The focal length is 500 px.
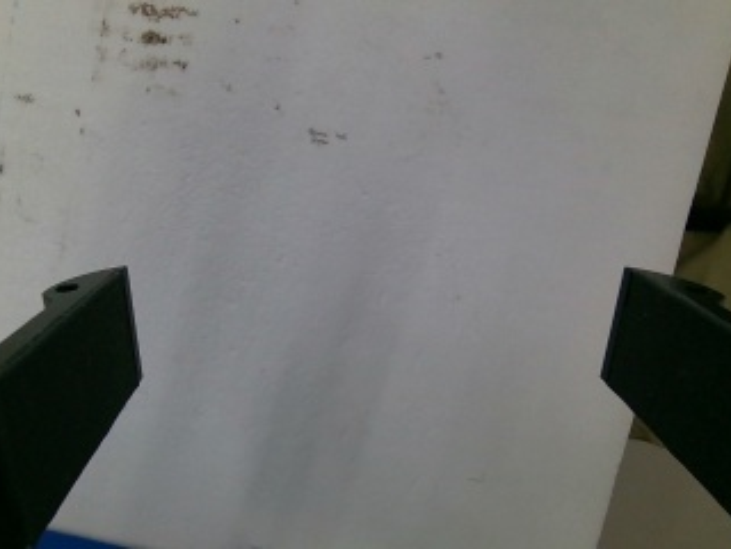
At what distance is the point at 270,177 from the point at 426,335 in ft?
0.310

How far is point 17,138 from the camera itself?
0.648 ft

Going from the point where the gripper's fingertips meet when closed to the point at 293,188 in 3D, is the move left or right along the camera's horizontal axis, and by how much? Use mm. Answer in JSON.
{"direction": "left", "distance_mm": 32}

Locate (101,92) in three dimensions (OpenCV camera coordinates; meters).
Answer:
(-0.112, -0.077, 0.199)

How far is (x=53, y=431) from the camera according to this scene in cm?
6.8

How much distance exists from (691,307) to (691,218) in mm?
409

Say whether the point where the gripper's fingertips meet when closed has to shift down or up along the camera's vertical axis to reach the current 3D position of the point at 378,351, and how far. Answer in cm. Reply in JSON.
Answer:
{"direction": "down", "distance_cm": 2.7}

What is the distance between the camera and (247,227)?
0.207 meters

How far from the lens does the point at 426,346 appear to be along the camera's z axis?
0.216m

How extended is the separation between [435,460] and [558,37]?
187 millimetres

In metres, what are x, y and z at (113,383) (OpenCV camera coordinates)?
(-0.046, 0.020, 0.085)

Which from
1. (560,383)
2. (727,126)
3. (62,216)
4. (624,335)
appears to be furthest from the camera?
(727,126)

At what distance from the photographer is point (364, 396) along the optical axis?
0.706 feet

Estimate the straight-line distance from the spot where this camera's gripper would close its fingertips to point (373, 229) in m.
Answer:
0.102

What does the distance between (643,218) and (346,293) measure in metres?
0.130

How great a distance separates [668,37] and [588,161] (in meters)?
0.061

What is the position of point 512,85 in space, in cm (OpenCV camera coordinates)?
(6.1, -7.9, 21.2)

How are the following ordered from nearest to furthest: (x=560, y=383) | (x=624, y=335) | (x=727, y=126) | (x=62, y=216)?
(x=624, y=335)
(x=62, y=216)
(x=560, y=383)
(x=727, y=126)

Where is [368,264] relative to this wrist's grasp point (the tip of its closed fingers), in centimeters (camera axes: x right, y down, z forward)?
(0.0, -1.1, 9.9)

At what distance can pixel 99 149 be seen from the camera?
0.658 feet

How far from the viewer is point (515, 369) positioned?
0.219 m

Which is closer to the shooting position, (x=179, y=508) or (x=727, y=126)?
(x=179, y=508)

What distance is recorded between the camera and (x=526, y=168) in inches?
8.46

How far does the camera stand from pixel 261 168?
0.677ft

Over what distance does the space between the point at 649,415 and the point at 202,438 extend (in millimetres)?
177

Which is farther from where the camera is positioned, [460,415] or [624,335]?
[460,415]

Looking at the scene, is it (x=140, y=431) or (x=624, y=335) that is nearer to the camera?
(x=624, y=335)
